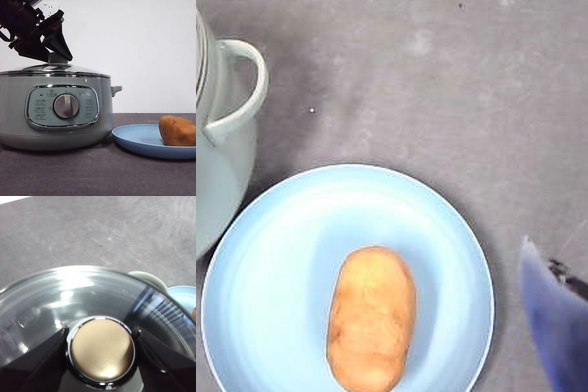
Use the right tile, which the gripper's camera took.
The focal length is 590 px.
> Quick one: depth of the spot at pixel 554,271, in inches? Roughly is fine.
4 in
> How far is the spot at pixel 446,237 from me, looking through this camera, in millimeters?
436 mm
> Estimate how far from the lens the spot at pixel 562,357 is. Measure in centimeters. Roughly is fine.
10 cm
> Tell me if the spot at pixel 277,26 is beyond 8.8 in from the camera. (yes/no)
yes
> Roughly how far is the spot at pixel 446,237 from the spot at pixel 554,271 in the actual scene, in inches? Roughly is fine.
13 in
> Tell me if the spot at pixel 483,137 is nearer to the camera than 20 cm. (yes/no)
no
